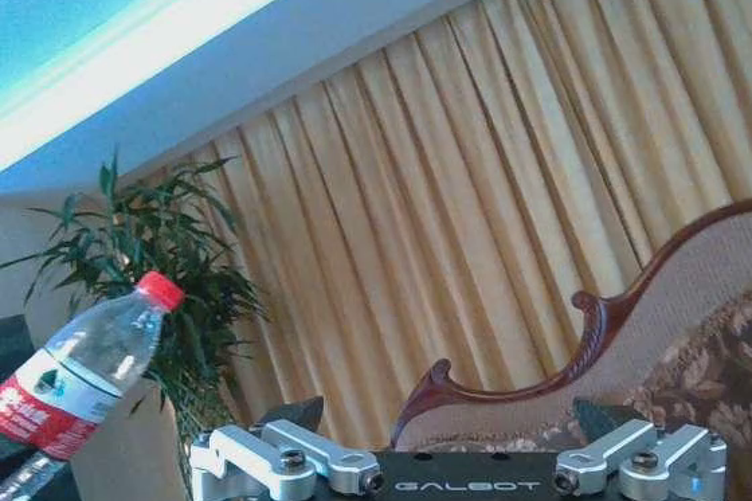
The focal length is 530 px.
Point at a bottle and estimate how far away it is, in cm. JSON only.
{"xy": [58, 396], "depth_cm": 36.7}
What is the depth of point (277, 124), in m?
2.713
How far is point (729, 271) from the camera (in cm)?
156.4
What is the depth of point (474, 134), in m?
2.385
